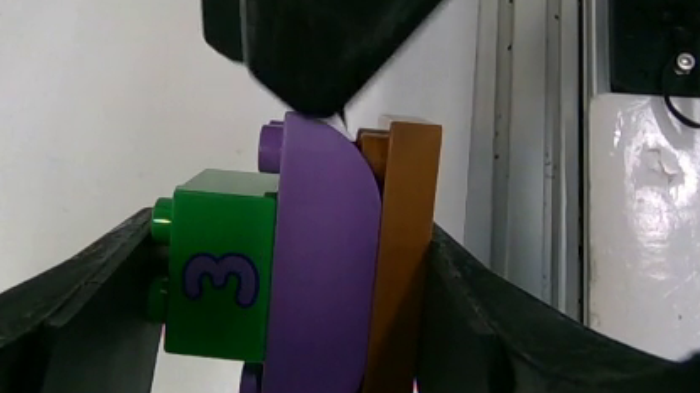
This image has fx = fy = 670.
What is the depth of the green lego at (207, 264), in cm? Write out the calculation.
True size: about 1.9 cm
Edges: (169, 261), (270, 269)
Apparent size = sqrt((270 - 169)^2 + (269 - 261)^2) = 101 px
Depth = focal length * true size / apparent size = 670 * 1.9 / 101 = 12.6 cm
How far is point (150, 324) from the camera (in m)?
0.130
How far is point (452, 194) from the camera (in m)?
0.377
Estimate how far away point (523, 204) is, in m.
0.376
